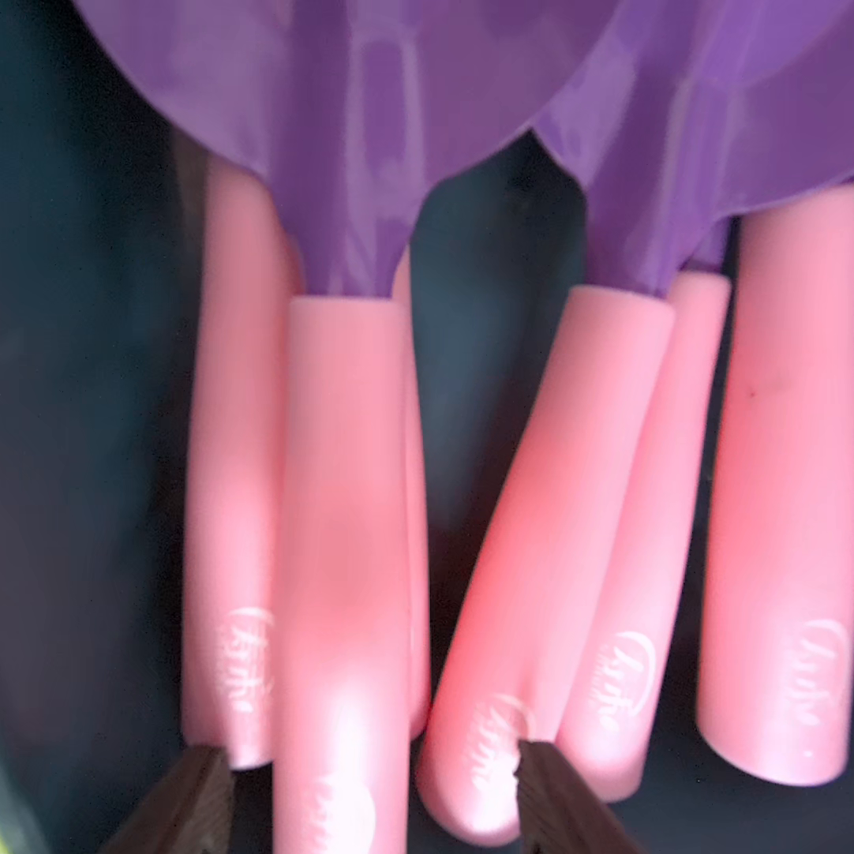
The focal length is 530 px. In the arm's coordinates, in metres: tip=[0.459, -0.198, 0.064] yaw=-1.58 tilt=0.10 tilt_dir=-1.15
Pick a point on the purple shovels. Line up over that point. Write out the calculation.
Purple shovels: at (353, 107)
Spot straight below the gripper: (369, 771)
Gap right in the image ~ -0.001 m
Gap up in the image ~ 0.098 m
Image right, in the arm's axes = (cos(yaw), sin(yaw)) = (cos(-1.58), sin(-1.58)) = (-0.009, -1.000)
Image up, in the arm's axes = (-sin(yaw), cos(yaw)) = (1.000, -0.009)
Move = gap right * image right + gap up * image up = -0.001 * (-0.009, -1.000) + 0.098 * (1.000, -0.009) = (0.098, 0.000) m
New position = tip + move = (0.459, -0.198) + (0.098, 0.000) = (0.557, -0.198) m
Length of the move = sqrt(0.098**2 + 0.000**2) = 0.098 m
Lined up already (within 0.02 m)? 0.098 >= 0.02, so no
